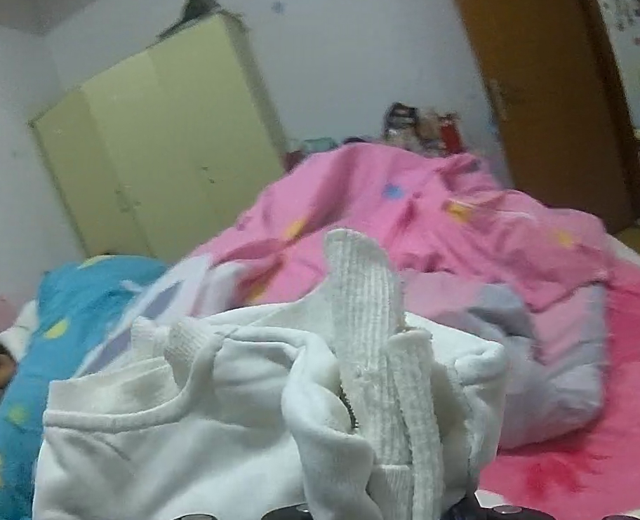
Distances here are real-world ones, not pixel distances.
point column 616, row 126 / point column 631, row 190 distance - 0.37 metres
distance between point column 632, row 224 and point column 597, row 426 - 2.28 metres
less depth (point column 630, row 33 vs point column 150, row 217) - Point column 150, row 217
